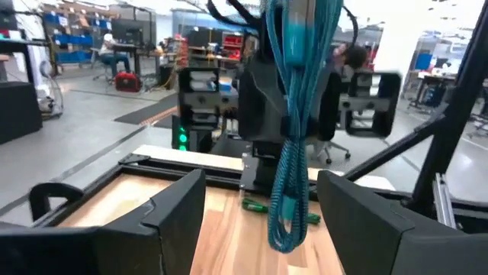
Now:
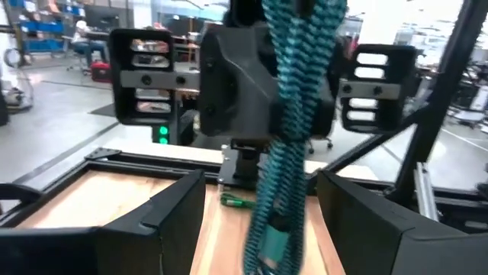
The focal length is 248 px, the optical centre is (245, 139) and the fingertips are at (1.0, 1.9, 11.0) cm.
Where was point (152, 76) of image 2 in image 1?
[206, 97]
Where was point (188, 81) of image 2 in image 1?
[230, 101]
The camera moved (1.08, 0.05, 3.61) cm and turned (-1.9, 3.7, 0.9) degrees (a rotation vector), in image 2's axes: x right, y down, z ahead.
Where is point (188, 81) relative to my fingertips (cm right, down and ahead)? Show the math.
In image 1: (230, 101)
Lens distortion: small
Without the rotation = (230, 101) rotated by (1.9, -3.7, -0.9) degrees = (213, 93)
Parallax in x = 213 - 188 = 25 px
Pixels from centre = 213 - 245 = -32 px
Depth = (focal length * move right - pixels from centre * move ahead) / parallax = (248 * 1.08 - (-32) * 3.61) / 25 = (267.84 - (-115.52)) / 25 = 383.36 / 25 = 15.3 cm
Right of the camera = (x - centre x) * depth / focal length = (188 - 245) * 15.3 / 248 = -3.5 cm
Down from the camera = (y - centre y) * depth / focal length = (81 - 139) * 15.3 / 248 = -3.6 cm
From the fingertips = (right, down, depth) - fingertips = (-3.5, -3.6, 15.3) - (1.0, 1.9, 11.0) = (-4.5, -5.5, 4.3) cm
Between the fingers? no
